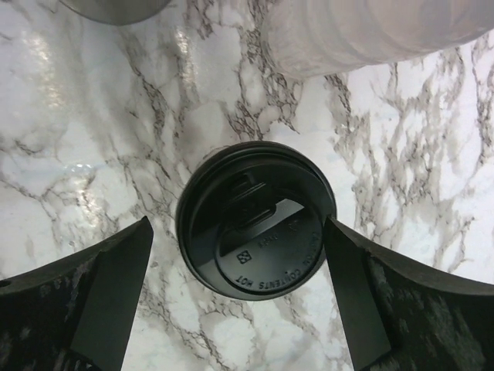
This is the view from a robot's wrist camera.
The lateral offset of the lid at (255, 205) from the gripper fingertips is 9 mm right.
The lid at (255, 205) is at a depth of 151 mm.
